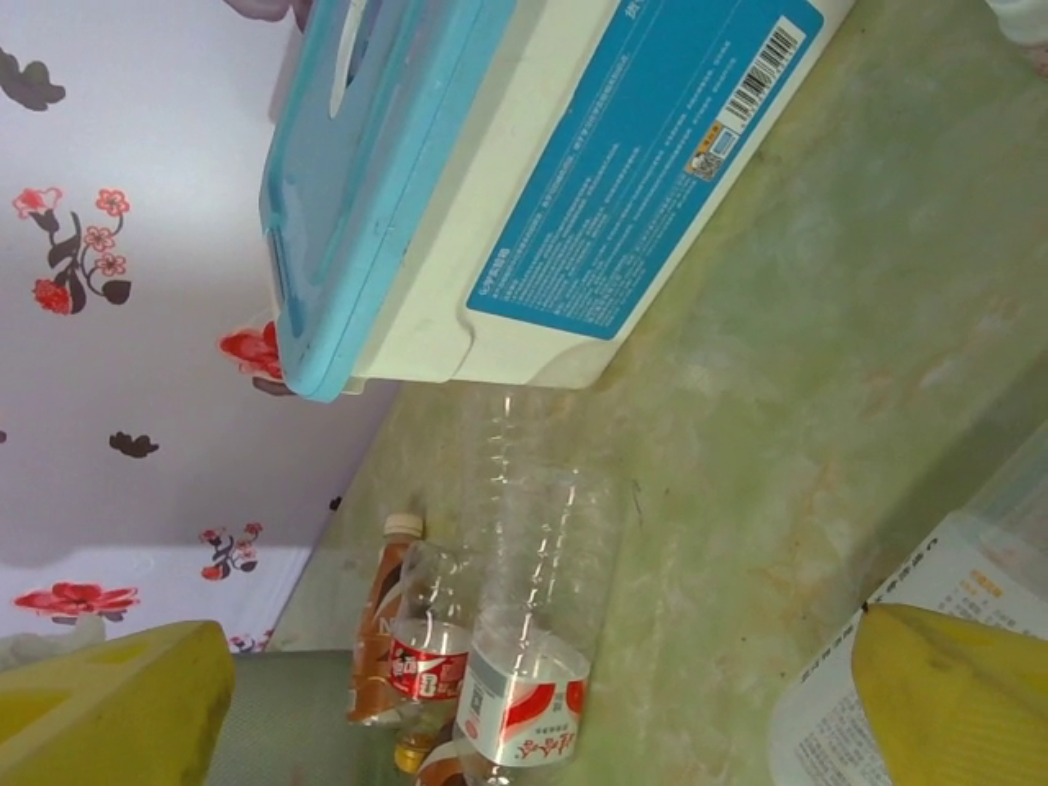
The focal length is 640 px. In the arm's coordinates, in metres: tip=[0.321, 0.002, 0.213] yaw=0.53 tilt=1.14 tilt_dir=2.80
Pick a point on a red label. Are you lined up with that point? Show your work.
Red label: pixel (423, 675)
Where the gripper would land, going straight down: right of the image
Offset right in the image ≈ -0.340 m
Offset up in the image ≈ -0.030 m
Image right, in the arm's axes = (cos(yaw), sin(yaw)) = (cos(0.53), sin(0.53)) = (0.863, 0.506)
Image up, in the arm's axes = (-sin(yaw), cos(yaw)) = (-0.506, 0.863)
Move = offset right · image right + offset up · image up = -0.340 · (0.863, 0.506) + (-0.030) · (-0.506, 0.863) = (-0.278, -0.198) m
Target = tip + move = (0.321, 0.002) + (-0.278, -0.198) = (0.043, -0.196) m
Length of the move = √((-0.278)² + (-0.198)²) = 0.341 m
Lined up (within 0.02 m)? 0.341 ≥ 0.02, so no
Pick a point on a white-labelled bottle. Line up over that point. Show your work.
White-labelled bottle: pixel (551, 565)
Where the gripper would land, going straight down: right of the image
Offset right in the image ≈ -0.257 m
Offset up in the image ≈ 0.036 m
Image right, in the arm's axes = (cos(yaw), sin(yaw)) = (cos(0.53), sin(0.53)) = (0.863, 0.506)
Image up, in the arm's axes = (-sin(yaw), cos(yaw)) = (-0.506, 0.863)
Move = offset right · image right + offset up · image up = -0.257 · (0.863, 0.506) + 0.036 · (-0.506, 0.863) = (-0.240, -0.099) m
Target = tip + move = (0.321, 0.002) + (-0.240, -0.099) = (0.081, -0.097) m
Length of the move = √((-0.240)² + (-0.099)²) = 0.260 m
Lined up before the move (within 0.02 m)? 0.260 ≥ 0.02, so no
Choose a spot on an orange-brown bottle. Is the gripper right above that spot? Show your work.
Orange-brown bottle: pixel (369, 695)
Where the gripper would land, going straight down: right of the image
Offset right in the image ≈ -0.414 m
Offset up in the image ≈ -0.047 m
Image right, in the arm's axes = (cos(yaw), sin(yaw)) = (cos(0.53), sin(0.53)) = (0.863, 0.506)
Image up, in the arm's axes = (-sin(yaw), cos(yaw)) = (-0.506, 0.863)
Move = offset right · image right + offset up · image up = -0.414 · (0.863, 0.506) + (-0.047) · (-0.506, 0.863) = (-0.333, -0.250) m
Target = tip + move = (0.321, 0.002) + (-0.333, -0.250) = (-0.012, -0.248) m
Length of the move = √((-0.333)² + (-0.250)²) = 0.416 m
Lined up (within 0.02 m)? 0.416 ≥ 0.02, so no
